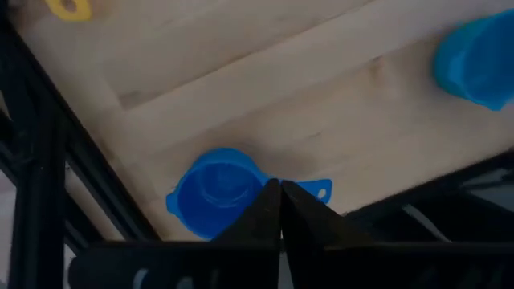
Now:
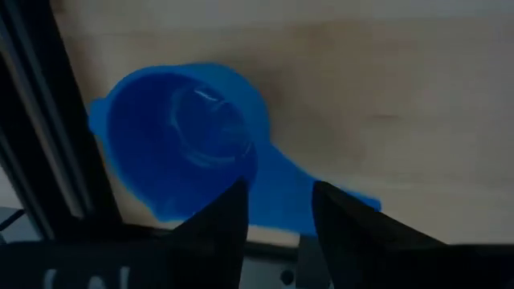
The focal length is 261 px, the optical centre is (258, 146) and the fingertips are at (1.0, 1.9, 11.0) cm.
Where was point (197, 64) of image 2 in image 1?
[206, 153]
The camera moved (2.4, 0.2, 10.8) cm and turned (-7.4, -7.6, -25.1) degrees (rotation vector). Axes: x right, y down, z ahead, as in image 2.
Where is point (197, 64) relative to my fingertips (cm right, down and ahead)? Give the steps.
Same point in image 1: (206, 153)
Lens distortion: small
Without the rotation = (206, 153) rotated by (7.4, 7.6, 25.1) degrees = (249, 105)
Shift in x = 249 − 197 = 52 px
Pixels from centre = 249 − 258 = -9 px
Depth = (focal length × move right − pixels from centre × move ahead) / shift = (261 × 2.4 − (-9) × 10.8) / 52 = (626.4 − (-97.2)) / 52 = 723.6 / 52 = 13.9 cm
Right of the camera = (x − centre x) × depth / focal length = (197 − 258) × 13.9 / 261 = -3.2 cm
Down from the camera = (y − centre y) × depth / focal length = (64 − 146) × 13.9 / 261 = -4.4 cm
Offset = (right, down, depth) − fingertips = (-3.2, -4.4, 13.9) − (1.0, 1.9, 11.0) = (-4.2, -6.3, 2.9) cm
Between the fingers? no
